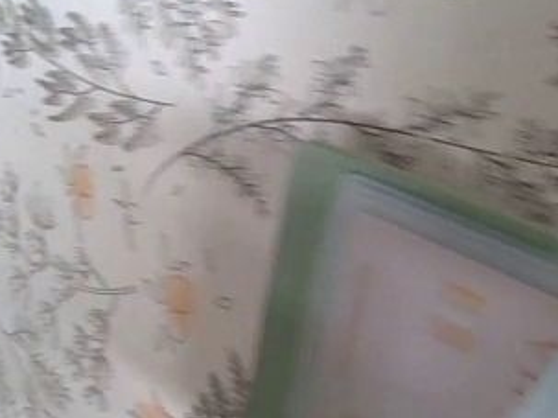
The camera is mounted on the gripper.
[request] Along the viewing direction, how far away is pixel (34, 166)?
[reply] Roughly 10.3 inches.
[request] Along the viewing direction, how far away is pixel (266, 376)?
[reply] Roughly 7.0 inches.
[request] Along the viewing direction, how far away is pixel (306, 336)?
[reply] Roughly 6.6 inches.
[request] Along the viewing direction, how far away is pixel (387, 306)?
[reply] Roughly 5.6 inches.
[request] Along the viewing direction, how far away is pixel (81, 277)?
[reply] Roughly 9.6 inches.
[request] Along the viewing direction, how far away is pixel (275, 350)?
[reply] Roughly 6.9 inches.
